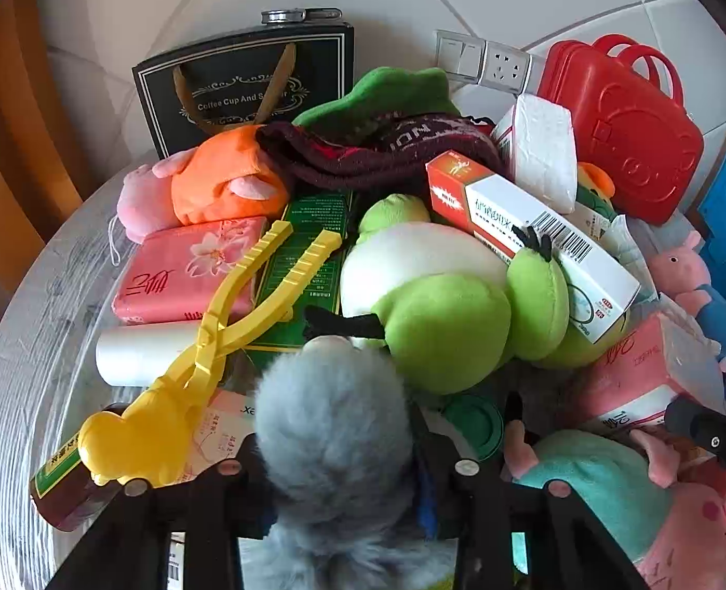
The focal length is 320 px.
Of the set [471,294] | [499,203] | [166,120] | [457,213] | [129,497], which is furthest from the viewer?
[166,120]

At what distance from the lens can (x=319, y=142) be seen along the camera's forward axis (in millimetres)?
224

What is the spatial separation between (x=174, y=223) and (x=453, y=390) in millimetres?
244

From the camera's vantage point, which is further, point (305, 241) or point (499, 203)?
point (305, 241)

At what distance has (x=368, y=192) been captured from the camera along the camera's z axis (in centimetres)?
20.8

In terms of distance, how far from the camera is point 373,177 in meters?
0.196

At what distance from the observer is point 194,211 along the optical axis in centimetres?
21.9

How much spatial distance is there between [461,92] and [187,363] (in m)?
0.532

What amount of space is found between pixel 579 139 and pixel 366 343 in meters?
0.407

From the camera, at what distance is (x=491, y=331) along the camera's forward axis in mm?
127

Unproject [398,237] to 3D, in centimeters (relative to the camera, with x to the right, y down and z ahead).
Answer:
(1.9, -3.1, 17.0)

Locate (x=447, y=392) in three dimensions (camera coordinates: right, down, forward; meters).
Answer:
(0.041, 0.046, 0.145)

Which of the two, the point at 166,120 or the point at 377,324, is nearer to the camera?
the point at 377,324

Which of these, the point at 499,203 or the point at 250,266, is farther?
the point at 250,266

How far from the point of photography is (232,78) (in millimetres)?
294

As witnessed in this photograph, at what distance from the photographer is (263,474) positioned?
0.073 metres

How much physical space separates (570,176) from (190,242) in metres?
0.281

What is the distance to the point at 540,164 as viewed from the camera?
18.2cm

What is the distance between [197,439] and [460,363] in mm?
136

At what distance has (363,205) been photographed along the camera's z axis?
215 mm

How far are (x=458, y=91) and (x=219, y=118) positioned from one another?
0.365 metres

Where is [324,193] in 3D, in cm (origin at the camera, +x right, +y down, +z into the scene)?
(-3.0, -8.2, 24.7)

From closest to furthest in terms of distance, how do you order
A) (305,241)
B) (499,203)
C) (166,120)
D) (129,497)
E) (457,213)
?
1. (129,497)
2. (499,203)
3. (457,213)
4. (305,241)
5. (166,120)
